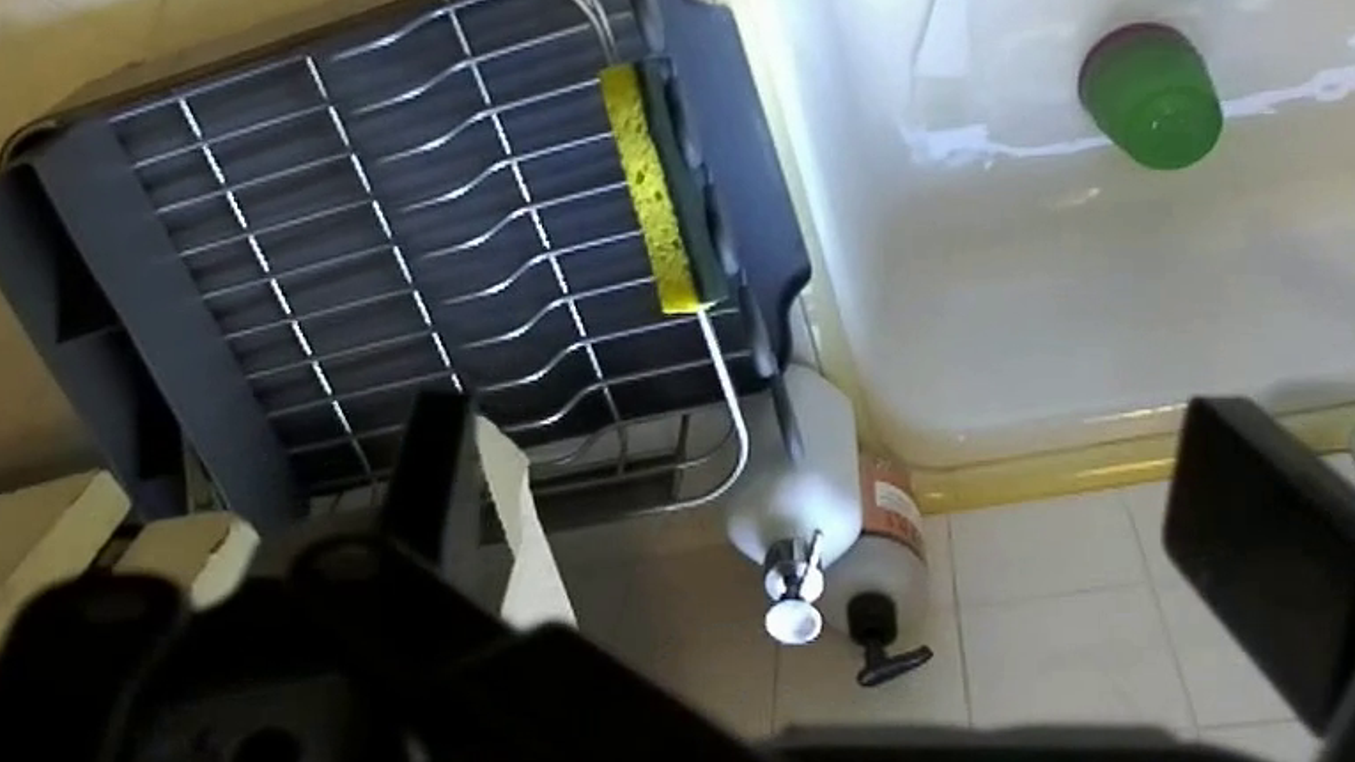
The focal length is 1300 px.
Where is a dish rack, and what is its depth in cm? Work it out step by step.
Position in the image: (309, 233)
Edge pixels: (78, 410), (776, 163)
Apparent size = sqrt((776 - 78)**2 + (410 - 163)**2) = 740 px
Real size ~ 41.2 cm
Depth = focal length * real size / apparent size = 1300 * 41.2 / 740 = 72.4 cm
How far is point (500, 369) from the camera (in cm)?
79.4
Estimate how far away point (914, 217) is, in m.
0.926
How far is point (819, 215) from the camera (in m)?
0.807
